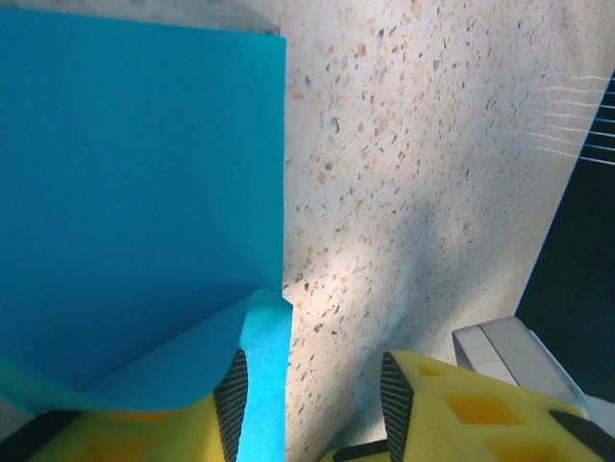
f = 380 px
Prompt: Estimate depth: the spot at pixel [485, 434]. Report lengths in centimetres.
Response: That's 6 cm.

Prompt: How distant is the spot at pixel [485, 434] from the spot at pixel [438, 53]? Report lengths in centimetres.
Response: I get 11 cm.

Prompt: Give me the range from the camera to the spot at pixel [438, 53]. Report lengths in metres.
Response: 0.12 m.

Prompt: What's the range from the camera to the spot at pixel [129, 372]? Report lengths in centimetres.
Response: Somewhere near 7 cm.

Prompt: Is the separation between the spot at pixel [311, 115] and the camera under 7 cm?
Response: no

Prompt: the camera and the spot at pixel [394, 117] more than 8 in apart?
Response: no

